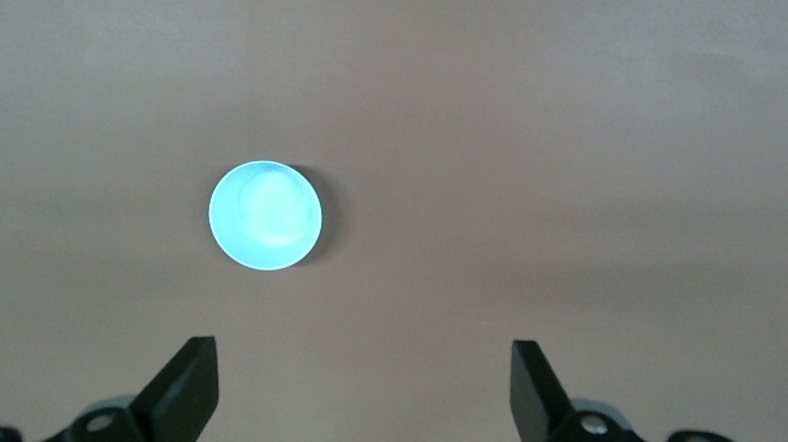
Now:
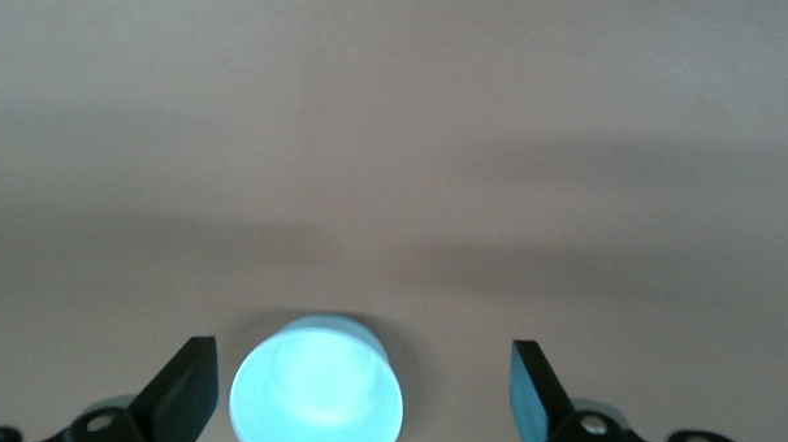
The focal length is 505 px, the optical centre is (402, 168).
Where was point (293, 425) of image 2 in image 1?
[252, 245]
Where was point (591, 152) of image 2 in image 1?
[435, 46]
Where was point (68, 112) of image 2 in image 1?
[96, 37]
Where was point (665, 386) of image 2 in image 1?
[502, 205]
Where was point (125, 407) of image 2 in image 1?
on the gripper
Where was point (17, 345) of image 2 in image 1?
[62, 202]
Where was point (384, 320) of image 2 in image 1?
[310, 168]
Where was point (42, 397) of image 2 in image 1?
[79, 240]
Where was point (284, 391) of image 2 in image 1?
[246, 224]
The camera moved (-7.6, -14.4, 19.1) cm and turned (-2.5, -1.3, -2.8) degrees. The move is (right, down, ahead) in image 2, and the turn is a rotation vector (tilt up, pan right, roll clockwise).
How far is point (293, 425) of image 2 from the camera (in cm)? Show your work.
Same point in image 1: (252, 245)
Lens distortion: small
Without the rotation = (252, 245) rotated by (2.5, 1.3, 2.8) degrees = (262, 215)
Shift in y = 215 − 425 = -210 px
Pixels from centre = 215 − 168 = 47 px
Depth = (focal length × move down − pixels from centre × move ahead) ÷ shift = (505 × (-14.4) − 47 × 19.1) ÷ (-210) = (-7272 − 897.7) ÷ (-210) = -8169.7 ÷ (-210) = 38.9 cm
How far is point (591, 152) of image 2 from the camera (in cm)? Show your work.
Same point in image 1: (435, 46)
Lens distortion: small
Without the rotation = (435, 46) rotated by (2.5, 1.3, 2.8) degrees = (454, 24)
Shift in x = 454 − 591 = -137 px
Pixels from centre = 454 − 402 = 52 px
Depth = (focal length × move right − pixels from centre × move ahead) ÷ shift = (505 × (-7.6) − 52 × 19.1) ÷ (-137) = (-3838 − 993.2) ÷ (-137) = -4831.2 ÷ (-137) = 35.3 cm
